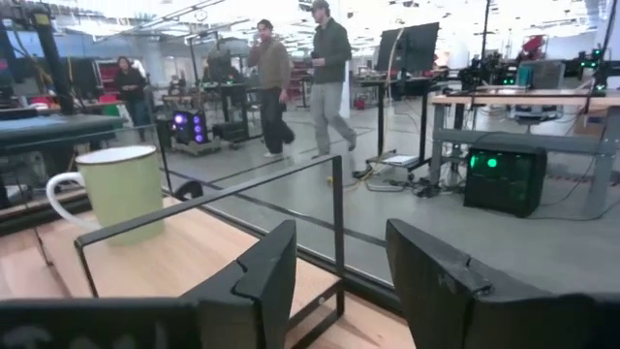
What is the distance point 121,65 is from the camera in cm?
388.7

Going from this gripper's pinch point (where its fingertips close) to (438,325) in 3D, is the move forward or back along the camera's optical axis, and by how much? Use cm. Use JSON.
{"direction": "back", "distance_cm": 3.9}

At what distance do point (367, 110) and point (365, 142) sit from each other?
138.6 centimetres

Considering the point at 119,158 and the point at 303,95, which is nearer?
the point at 119,158

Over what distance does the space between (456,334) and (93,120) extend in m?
1.246

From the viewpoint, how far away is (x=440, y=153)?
2.766 meters

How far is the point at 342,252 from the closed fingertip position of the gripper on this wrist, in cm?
22.2

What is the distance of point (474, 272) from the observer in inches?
2.62

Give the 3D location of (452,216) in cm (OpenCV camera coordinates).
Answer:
(106.3, 30.1, 235.3)

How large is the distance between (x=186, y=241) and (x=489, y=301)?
0.423m

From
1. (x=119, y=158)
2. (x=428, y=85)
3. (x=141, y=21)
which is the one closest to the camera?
(x=119, y=158)

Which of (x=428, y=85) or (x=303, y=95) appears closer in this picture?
(x=428, y=85)

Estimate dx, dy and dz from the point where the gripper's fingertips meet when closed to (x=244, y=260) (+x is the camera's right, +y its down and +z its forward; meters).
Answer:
(-0.026, 0.001, -0.034)

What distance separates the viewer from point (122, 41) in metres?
4.136

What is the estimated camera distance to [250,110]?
4.713 metres

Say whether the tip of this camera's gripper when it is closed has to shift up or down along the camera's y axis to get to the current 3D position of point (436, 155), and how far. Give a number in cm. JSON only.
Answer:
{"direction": "up", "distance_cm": 20.3}

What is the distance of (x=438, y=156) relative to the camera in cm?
278.2

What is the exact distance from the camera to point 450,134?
2625 millimetres

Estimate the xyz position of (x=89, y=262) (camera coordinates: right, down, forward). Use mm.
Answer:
(-272, 105, 384)

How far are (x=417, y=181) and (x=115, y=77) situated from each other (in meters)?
3.782

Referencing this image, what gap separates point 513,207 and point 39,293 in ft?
8.712

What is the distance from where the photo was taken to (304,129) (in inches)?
186.69

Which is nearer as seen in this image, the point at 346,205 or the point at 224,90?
the point at 346,205

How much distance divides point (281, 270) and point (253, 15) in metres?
5.184

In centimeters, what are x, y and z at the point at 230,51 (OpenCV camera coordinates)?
(-111.6, -172.0, 434.4)

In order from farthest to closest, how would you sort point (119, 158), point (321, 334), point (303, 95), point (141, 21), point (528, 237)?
point (303, 95), point (141, 21), point (528, 237), point (119, 158), point (321, 334)

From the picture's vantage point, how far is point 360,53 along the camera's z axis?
14.523ft
